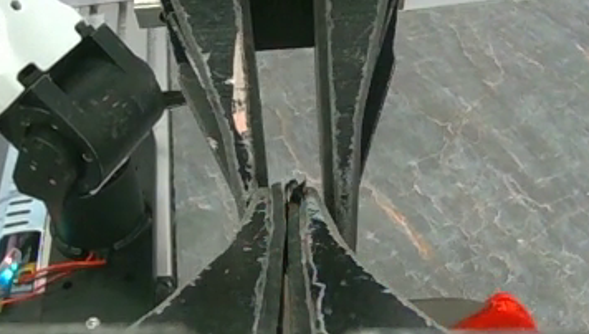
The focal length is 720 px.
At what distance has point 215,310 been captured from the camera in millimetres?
85

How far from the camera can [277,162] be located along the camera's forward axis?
54.8 centimetres

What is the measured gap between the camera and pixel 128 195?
1.517 feet

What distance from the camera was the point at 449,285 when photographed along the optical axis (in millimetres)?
460

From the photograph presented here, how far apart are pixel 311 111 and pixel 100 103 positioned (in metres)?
0.227

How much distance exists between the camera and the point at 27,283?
1.533ft

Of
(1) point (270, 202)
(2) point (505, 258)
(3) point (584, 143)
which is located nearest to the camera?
(1) point (270, 202)

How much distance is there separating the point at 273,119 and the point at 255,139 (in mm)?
422

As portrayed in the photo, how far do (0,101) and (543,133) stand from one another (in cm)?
39.2

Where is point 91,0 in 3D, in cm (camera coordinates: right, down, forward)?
(-20.8, -17.1, 72.3)

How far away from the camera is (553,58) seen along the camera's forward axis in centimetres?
62.2

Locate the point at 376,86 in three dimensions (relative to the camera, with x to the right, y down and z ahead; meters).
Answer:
(0.021, -0.020, 0.179)

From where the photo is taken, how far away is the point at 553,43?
63.8 centimetres

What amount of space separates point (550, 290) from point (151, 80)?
0.915 feet

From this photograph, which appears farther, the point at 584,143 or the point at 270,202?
the point at 584,143

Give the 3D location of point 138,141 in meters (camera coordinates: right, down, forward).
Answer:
(-0.092, -0.016, 0.421)

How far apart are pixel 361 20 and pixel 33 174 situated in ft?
0.996

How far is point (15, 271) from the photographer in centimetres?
47.4

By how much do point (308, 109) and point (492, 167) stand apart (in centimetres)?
15.5

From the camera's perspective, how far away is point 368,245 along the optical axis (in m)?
0.487

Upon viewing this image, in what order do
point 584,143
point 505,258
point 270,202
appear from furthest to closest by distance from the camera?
point 584,143 → point 505,258 → point 270,202
